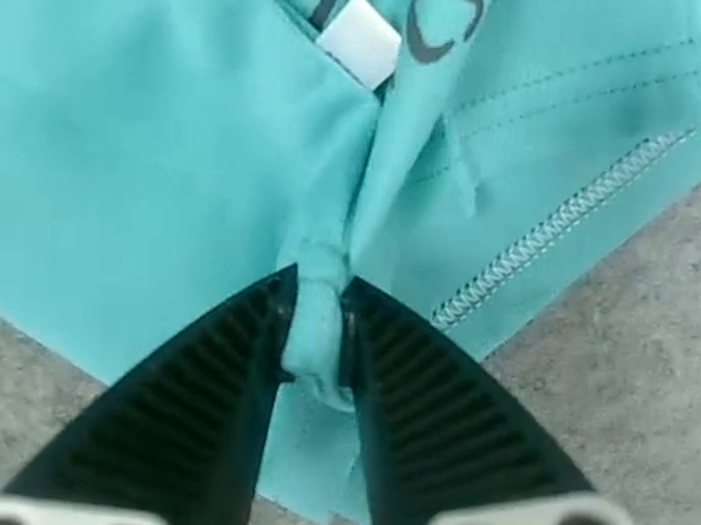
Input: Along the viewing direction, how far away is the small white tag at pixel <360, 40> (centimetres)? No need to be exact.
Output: 13 centimetres
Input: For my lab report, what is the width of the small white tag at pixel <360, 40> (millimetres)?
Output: 14 millimetres
